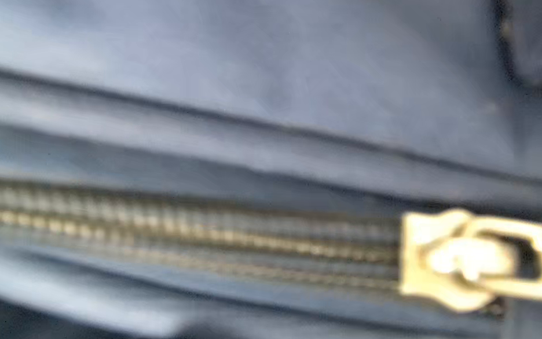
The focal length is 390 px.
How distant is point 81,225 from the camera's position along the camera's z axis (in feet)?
0.185

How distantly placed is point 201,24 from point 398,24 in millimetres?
29

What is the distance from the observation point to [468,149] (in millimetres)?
60

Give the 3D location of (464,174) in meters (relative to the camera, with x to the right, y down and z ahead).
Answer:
(0.030, 0.001, 0.061)

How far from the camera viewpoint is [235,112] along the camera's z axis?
0.184 ft

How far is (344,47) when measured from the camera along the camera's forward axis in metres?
0.058

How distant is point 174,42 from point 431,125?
39 mm

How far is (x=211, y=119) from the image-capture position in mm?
56

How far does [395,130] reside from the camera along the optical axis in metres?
0.059

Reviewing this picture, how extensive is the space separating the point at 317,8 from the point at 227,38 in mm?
14

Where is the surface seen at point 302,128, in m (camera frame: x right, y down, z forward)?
(0.004, -0.005, 0.057)

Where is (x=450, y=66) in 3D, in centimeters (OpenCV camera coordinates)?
(2.6, -1.4, 6.0)

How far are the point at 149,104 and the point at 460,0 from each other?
1.93 inches

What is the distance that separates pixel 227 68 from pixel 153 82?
10mm

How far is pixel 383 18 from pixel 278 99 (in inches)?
0.76

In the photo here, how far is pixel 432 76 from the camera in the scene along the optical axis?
5.9 cm

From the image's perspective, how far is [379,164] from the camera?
2.34 inches

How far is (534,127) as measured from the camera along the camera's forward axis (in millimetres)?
61
